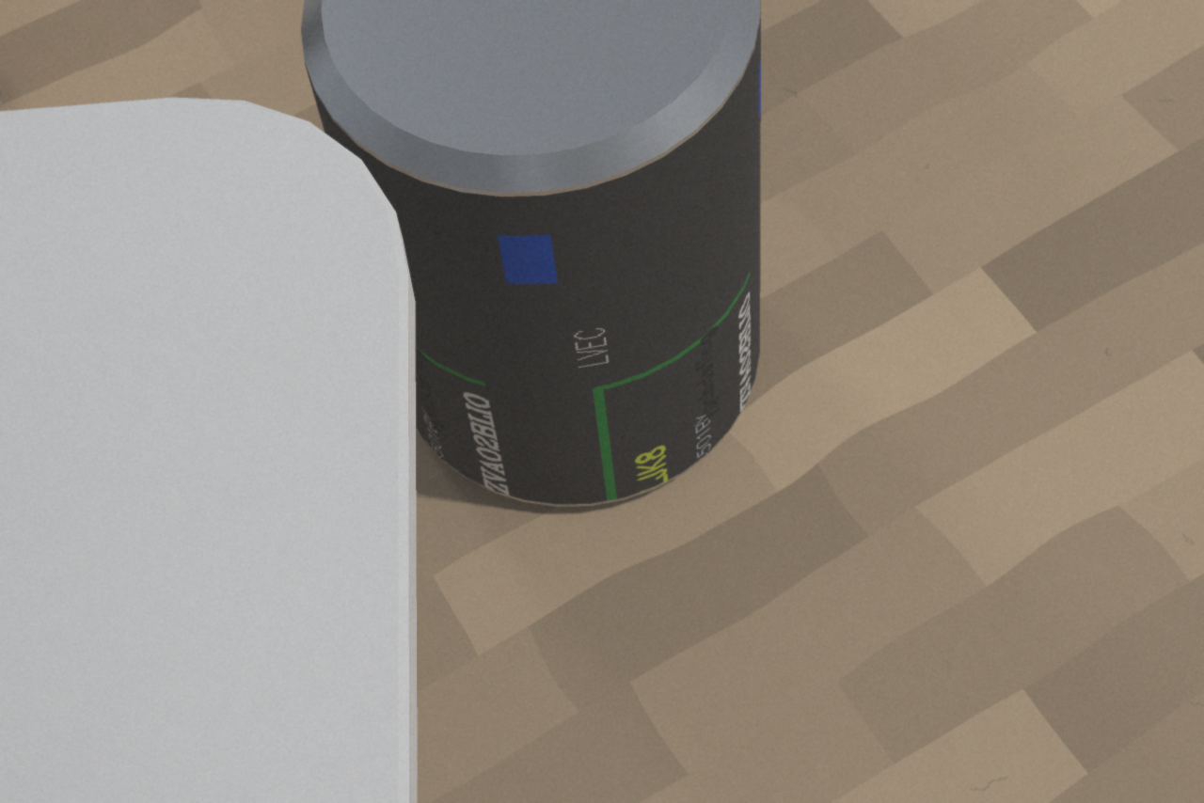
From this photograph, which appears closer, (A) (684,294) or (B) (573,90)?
(B) (573,90)

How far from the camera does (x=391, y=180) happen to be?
0.320 m

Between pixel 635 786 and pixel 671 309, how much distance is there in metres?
0.089

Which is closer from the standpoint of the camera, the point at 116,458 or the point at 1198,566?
the point at 116,458

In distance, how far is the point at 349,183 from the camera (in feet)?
0.836

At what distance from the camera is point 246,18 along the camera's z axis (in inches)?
18.66

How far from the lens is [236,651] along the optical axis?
8.79 inches

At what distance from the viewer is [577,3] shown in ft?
1.065

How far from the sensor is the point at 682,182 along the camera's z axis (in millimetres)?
324

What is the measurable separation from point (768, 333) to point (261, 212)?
184mm

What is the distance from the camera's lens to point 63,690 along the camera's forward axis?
0.222 m

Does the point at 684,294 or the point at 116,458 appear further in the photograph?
the point at 684,294

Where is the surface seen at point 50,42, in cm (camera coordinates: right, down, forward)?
(-12.7, -8.3, 47.4)

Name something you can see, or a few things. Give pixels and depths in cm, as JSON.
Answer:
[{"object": "can", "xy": [562, 224], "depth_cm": 31.9}]

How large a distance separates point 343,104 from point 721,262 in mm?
73

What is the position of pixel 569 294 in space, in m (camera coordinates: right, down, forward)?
(-0.005, -0.017, 0.336)

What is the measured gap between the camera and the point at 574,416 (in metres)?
0.369

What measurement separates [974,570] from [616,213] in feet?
0.380
